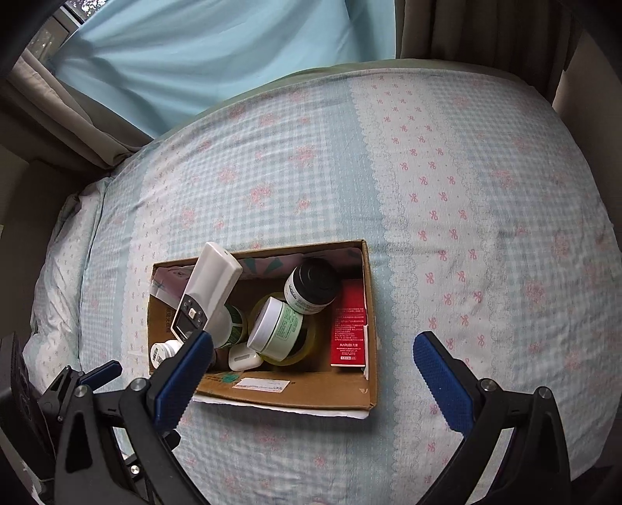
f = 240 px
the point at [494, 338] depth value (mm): 242
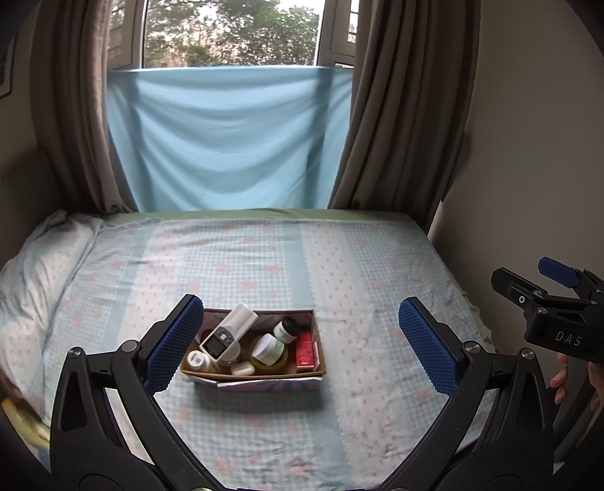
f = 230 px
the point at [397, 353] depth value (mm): 549
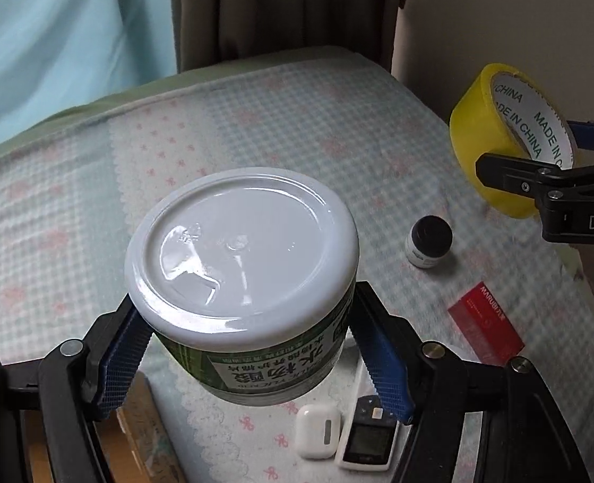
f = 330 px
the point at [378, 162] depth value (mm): 490
